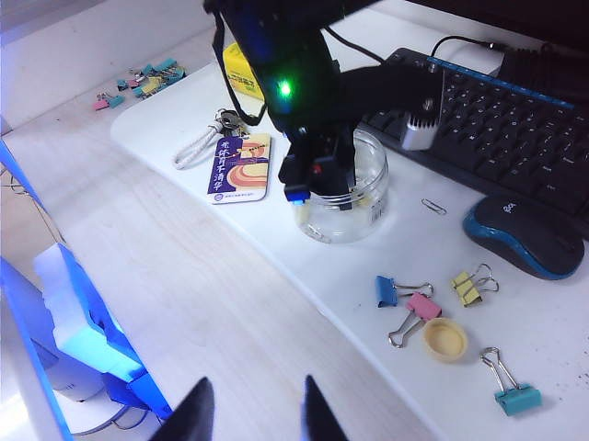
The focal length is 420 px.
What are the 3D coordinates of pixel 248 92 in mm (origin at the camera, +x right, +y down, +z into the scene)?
(-73, -178, 589)

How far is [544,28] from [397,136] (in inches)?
7.11

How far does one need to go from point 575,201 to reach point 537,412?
190 millimetres

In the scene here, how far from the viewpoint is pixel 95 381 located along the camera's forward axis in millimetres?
1040

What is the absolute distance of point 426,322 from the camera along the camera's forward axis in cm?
34.4

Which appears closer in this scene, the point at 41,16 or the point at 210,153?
the point at 210,153

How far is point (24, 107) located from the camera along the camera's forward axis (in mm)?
735

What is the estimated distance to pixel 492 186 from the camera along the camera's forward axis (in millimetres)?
407

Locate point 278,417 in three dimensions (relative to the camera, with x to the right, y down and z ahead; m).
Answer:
(-0.019, 0.176, 0.371)

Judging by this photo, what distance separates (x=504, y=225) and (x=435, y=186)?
0.320ft

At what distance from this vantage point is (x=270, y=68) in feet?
0.92

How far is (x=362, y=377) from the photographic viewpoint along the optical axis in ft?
1.26

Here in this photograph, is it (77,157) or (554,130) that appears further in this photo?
(77,157)

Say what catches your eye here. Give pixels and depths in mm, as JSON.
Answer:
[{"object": "yellow clip", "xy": [467, 288], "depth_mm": 351}, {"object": "box", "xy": [348, 199], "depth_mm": 357}]

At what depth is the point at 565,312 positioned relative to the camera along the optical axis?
0.33 m

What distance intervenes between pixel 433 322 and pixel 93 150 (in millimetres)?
580

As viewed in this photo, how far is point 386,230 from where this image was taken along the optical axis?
41.4cm

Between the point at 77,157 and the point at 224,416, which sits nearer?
the point at 224,416
